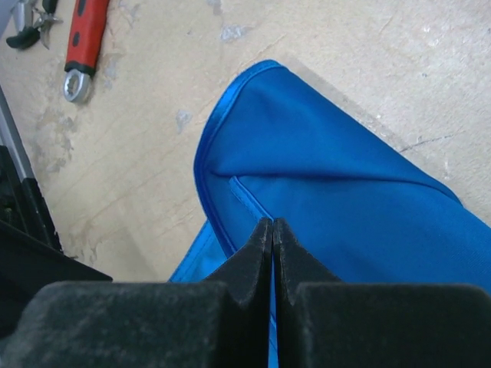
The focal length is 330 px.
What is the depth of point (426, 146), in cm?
15.9
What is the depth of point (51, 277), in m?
0.156
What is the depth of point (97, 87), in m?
0.302
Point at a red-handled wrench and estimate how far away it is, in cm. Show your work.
Location: (81, 24)
Edge pixels: (67, 46), (99, 52)
Size in pixels = sqrt((99 - 67)^2 + (52 - 46)^2) = 33 px
Physical size ≈ 3.0 cm
Depth = focal length * physical size / size in pixels = 330 * 3.0 / 33 = 30.0 cm
